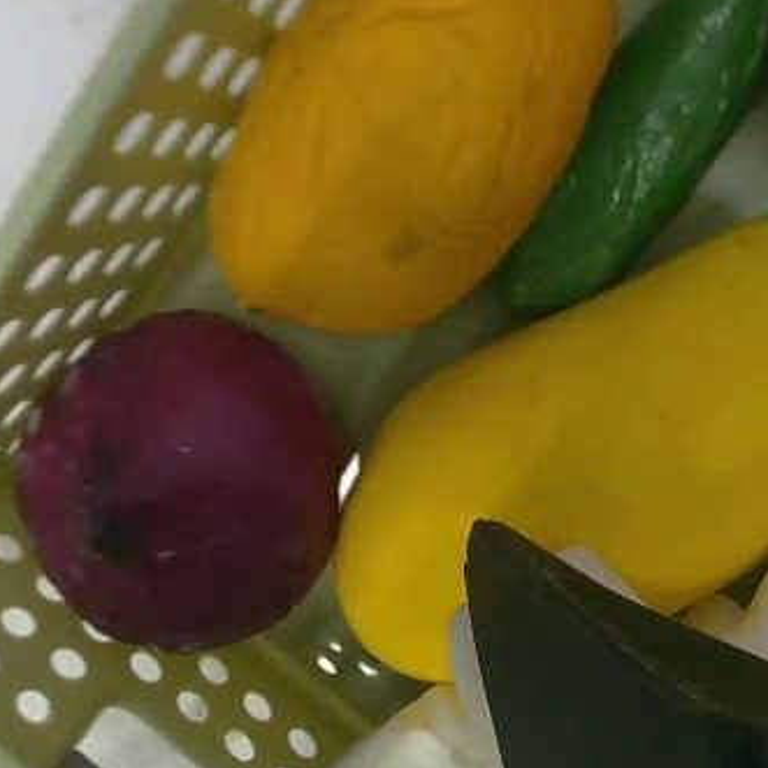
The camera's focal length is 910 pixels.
Question: So how far away from us is the slippery-looking fruit @ (175, 479) in this picture?
Answer: 18.1 centimetres

Question: Give me the width of the slippery-looking fruit @ (175, 479), please.
Answer: 6.9 centimetres

